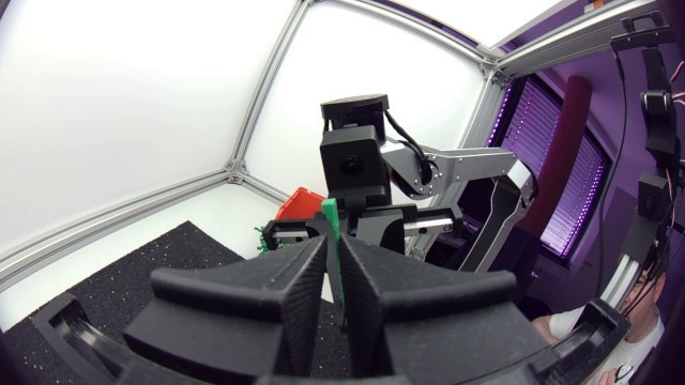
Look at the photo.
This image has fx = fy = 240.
What's the depth of point 179,150 in this frame? In m, please.
=> 0.556
Give me the direct distance from point 179,150 to point 450,309. In m, please.
=> 0.682
From the camera, how far is point 338,169? In m, please.
=> 0.189
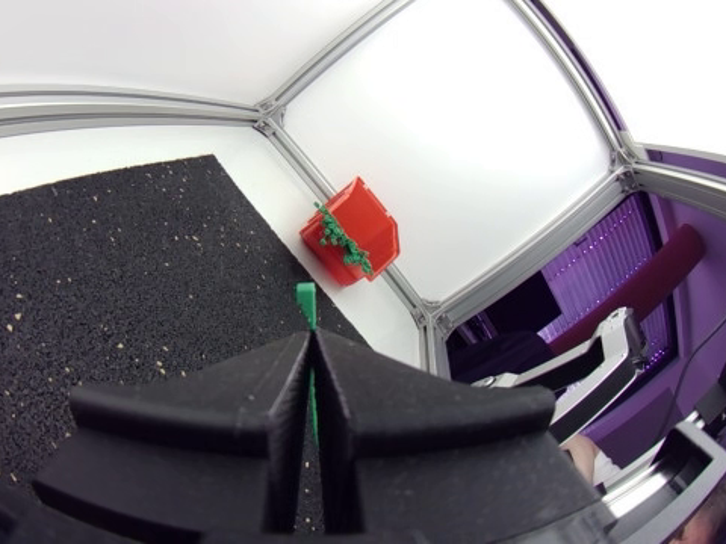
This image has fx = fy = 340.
What's the depth of point 26,210 in this frame? In m, please.
=> 0.166
Give me the direct distance from point 26,210 to point 508,473. In m, please.
=> 0.313
From the camera, how far is point 357,38? In m, please.
=> 0.692
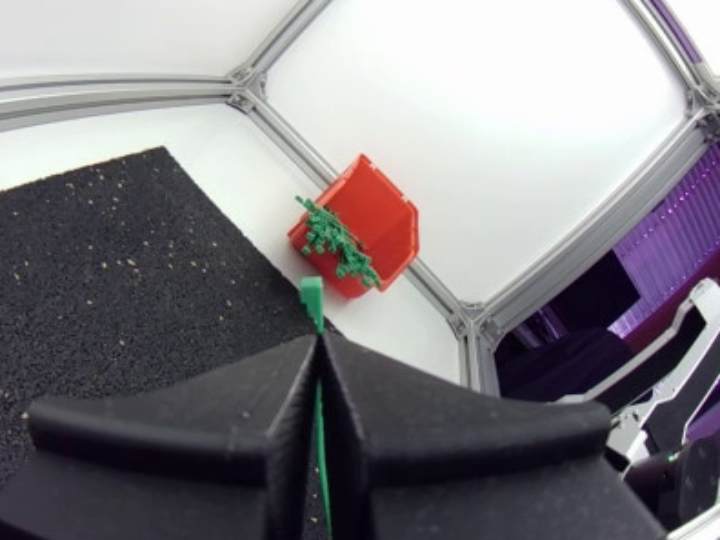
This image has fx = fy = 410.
What's the depth of point 599,375 in this frame? In m, please.
=> 0.985
Give me the direct distance from point 422,188 to point 664,313. In m, please.
=> 2.078
From the camera, how far is point 664,313? In m, please.
=> 1.945
